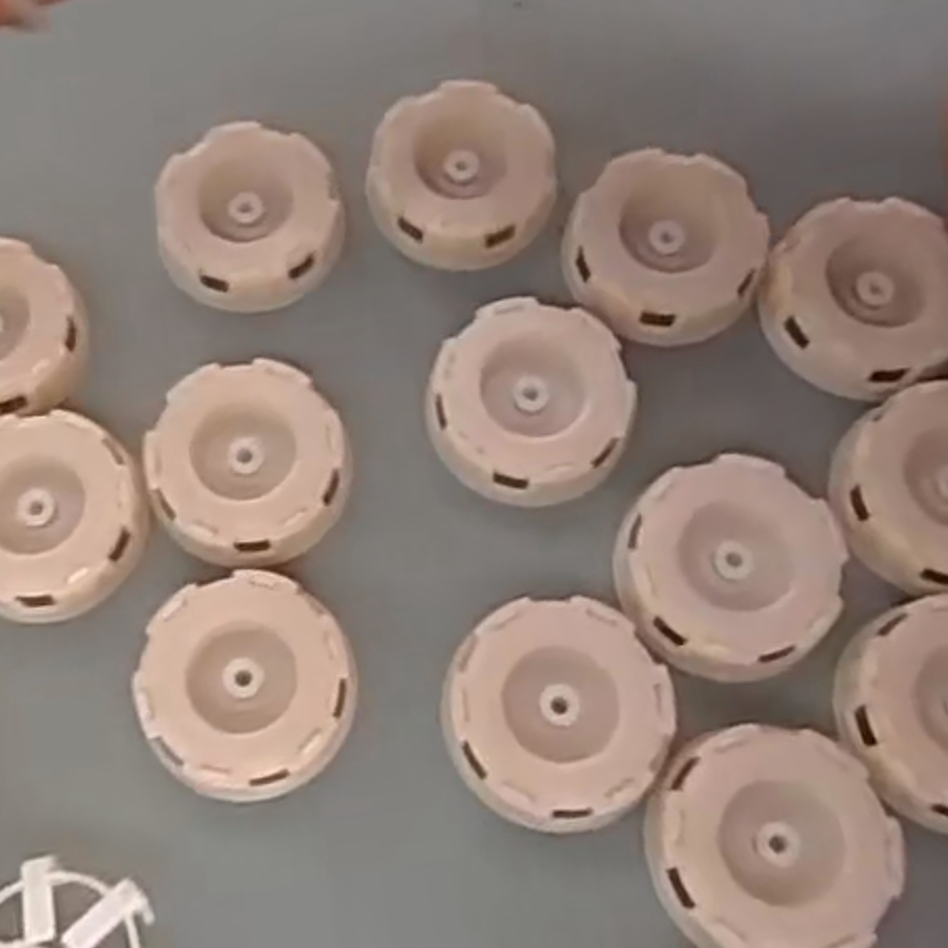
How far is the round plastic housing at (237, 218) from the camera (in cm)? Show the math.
Endpoints: (154, 218), (345, 218)
Physical size ≈ 6.5 cm
Apparent size = 345 - 154 = 191 px
Focal length ≈ 1270 px
Distance = focal length · physical size / apparent size = 1270 · 6.5 / 191 = 43.2 cm
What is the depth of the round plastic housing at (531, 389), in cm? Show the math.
Endpoints: (426, 402), (637, 402)
Physical size ≈ 6.6 cm
Apparent size = 637 - 426 = 211 px
Distance = focal length · physical size / apparent size = 1270 · 6.6 / 211 = 39.7 cm
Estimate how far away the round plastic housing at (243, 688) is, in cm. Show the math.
Endpoints: (243, 570), (243, 804)
Physical size ≈ 6.8 cm
Apparent size = 804 - 570 = 234 px
Distance = focal length · physical size / apparent size = 1270 · 6.8 / 234 = 36.9 cm
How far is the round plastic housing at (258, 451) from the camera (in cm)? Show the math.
Endpoints: (141, 463), (350, 463)
Physical size ≈ 6.5 cm
Apparent size = 350 - 141 = 209 px
Distance = focal length · physical size / apparent size = 1270 · 6.5 / 209 = 39.5 cm
